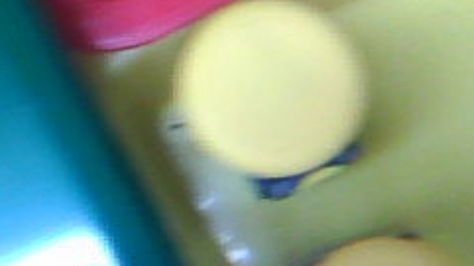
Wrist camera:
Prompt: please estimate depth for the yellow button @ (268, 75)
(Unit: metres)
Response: 0.203

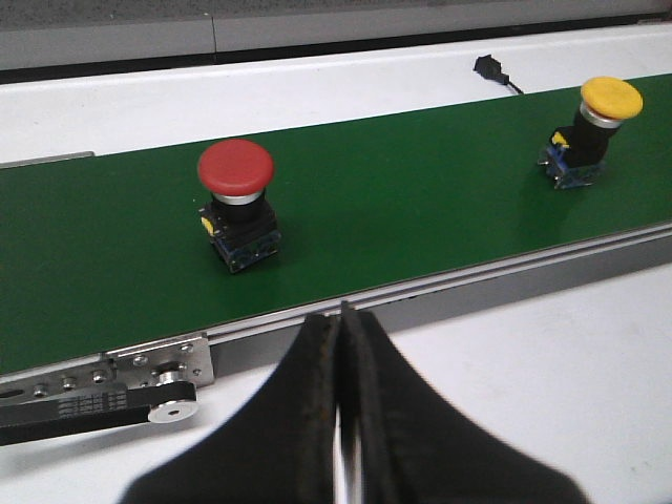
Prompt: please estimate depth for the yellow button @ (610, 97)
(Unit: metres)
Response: 0.326

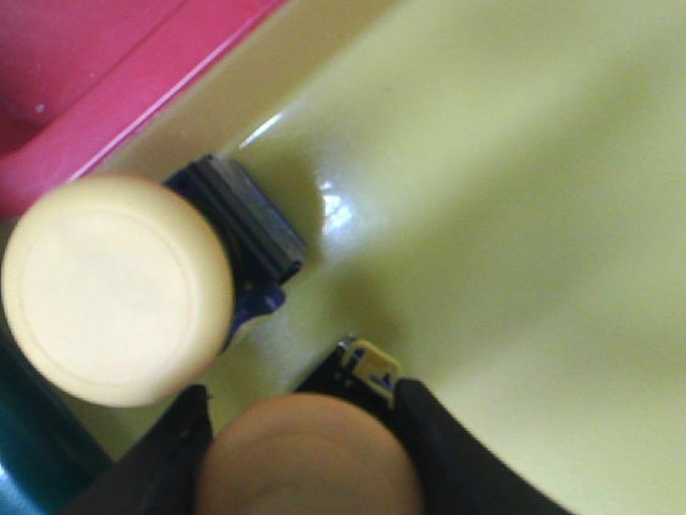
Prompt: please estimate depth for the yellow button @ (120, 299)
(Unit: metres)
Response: 0.096

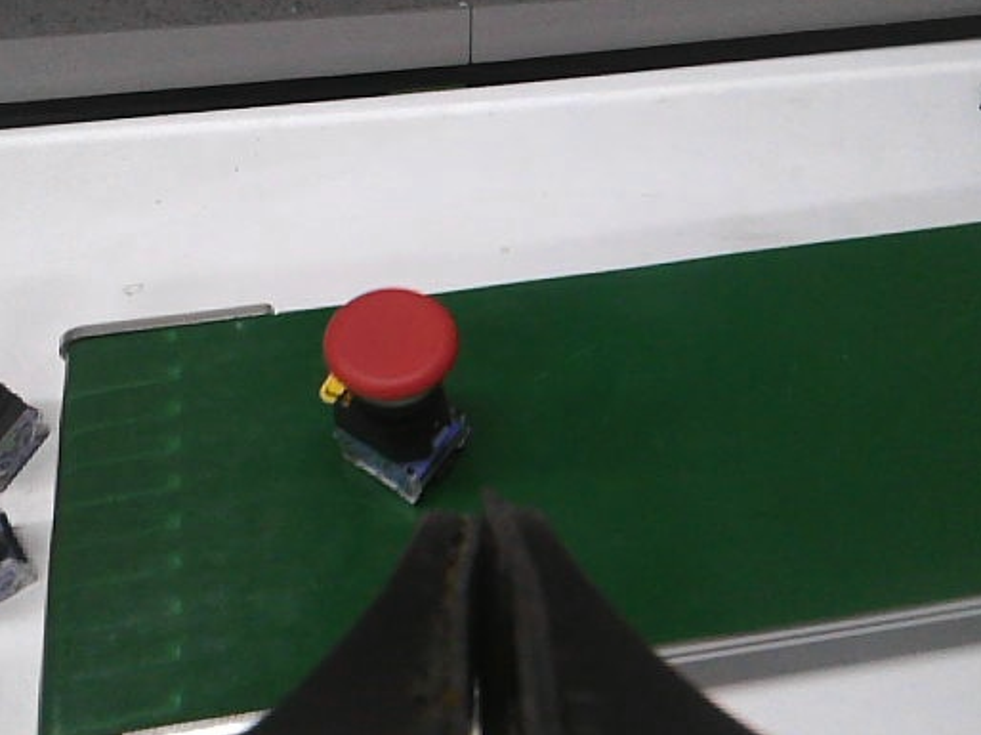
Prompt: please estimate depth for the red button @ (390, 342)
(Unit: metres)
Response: 0.270

